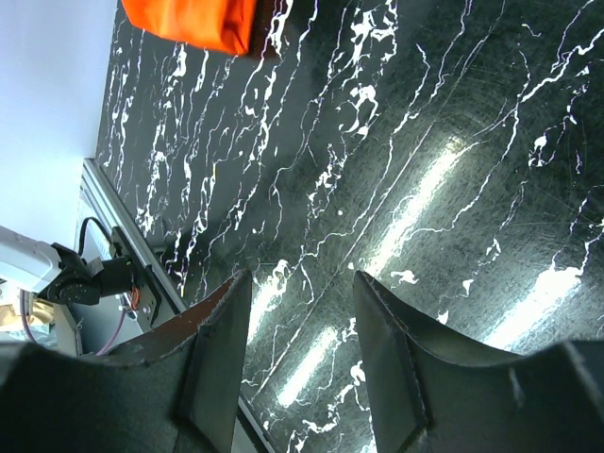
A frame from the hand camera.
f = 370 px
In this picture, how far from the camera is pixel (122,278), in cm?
It's about 62.5 centimeters away.
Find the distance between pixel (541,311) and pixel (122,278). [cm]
My estimate is 60.7 centimeters.
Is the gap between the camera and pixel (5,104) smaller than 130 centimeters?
Yes.
